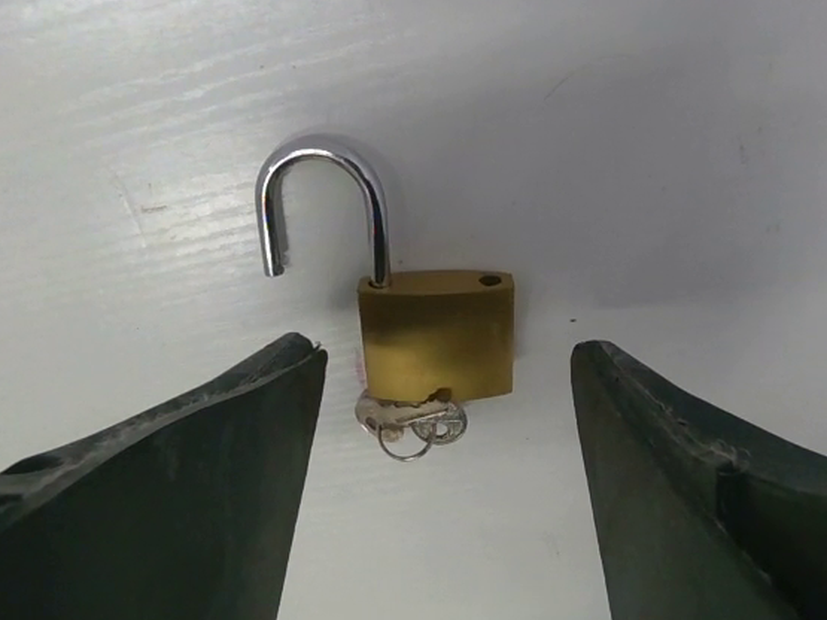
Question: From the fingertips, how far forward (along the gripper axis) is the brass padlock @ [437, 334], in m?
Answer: 0.007 meters

